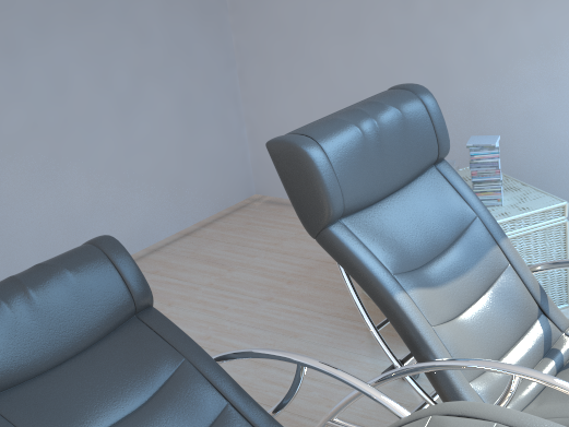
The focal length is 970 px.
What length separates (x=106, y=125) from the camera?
5.33m

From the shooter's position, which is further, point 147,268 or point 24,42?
point 147,268

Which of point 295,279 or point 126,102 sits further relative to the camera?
point 126,102

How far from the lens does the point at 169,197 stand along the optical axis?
18.9ft

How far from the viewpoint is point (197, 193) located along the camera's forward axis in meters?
5.91

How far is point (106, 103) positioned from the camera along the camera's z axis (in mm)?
5313

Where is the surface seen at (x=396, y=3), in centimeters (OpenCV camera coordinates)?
(60, -111, 510)

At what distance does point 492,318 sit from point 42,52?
9.37ft

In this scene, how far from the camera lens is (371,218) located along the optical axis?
3096 mm

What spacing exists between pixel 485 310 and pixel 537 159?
6.25 feet

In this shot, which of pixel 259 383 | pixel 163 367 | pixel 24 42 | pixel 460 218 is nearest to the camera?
pixel 163 367

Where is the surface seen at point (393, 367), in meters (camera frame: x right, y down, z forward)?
(0.34, 0.48, 3.02)

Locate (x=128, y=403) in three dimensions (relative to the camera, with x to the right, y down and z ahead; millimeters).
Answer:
(-455, 558, 2906)

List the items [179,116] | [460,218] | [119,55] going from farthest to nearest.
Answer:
1. [179,116]
2. [119,55]
3. [460,218]

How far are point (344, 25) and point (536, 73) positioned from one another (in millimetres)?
1188

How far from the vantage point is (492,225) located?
3.33 metres

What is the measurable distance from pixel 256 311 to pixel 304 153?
6.48 feet

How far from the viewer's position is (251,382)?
411 centimetres

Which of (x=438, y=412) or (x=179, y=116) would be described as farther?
(x=179, y=116)

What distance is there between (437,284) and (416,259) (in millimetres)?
105

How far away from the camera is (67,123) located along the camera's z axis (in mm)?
5136

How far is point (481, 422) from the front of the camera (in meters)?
2.34

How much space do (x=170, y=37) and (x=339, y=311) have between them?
198 cm
